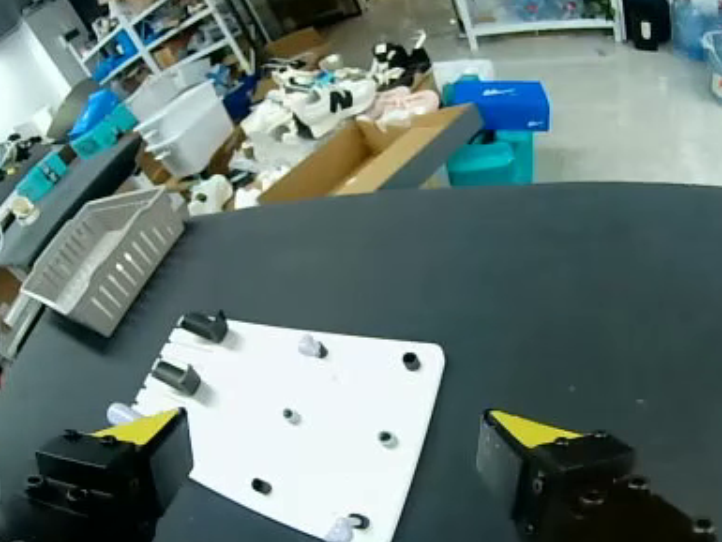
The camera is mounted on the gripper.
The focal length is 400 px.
**I want to know how far the board seen at x=347, y=383 is from the camera. Measure in m.**
Depth: 0.295 metres.

**What's the depth of the surface at x=220, y=289 in this frame in m?**
That's 0.444 metres.

**Distance of the surface at x=261, y=132 from the lens in m?**
Close to 0.984 metres.

**Can you tell how far the surface at x=516, y=263 is from the camera in m?**
It's 0.320 metres away.

**For this photo, is the surface at x=224, y=19 or the surface at x=340, y=134 closer to the camera?**
The surface at x=340, y=134 is in front.

**Tell me how far into the scene the surface at x=34, y=70 sits, measured from the camera. Measure in m.**
About 3.054 metres.

